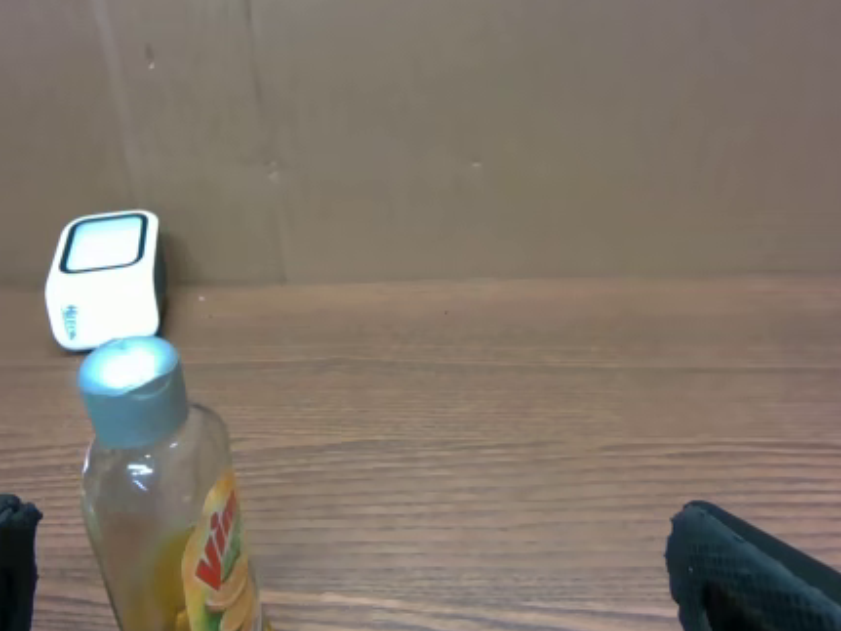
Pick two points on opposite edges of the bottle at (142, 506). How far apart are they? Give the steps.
Physical size ≈ 4.9 cm
Edge pixels: (84, 520), (235, 486)
Apparent size = √((235 − 84)² + (520 − 486)²) = 155 px
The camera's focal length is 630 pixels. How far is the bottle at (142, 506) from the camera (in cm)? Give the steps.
Depth = focal length × physical size / apparent size = 630 × 4.9 / 155 = 19.9 cm
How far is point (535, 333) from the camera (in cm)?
52.5
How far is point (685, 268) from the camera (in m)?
0.593
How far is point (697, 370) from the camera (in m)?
0.455
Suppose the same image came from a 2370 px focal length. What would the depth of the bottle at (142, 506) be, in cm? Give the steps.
Depth = focal length × physical size / apparent size = 2370 × 4.9 / 155 = 74.9 cm
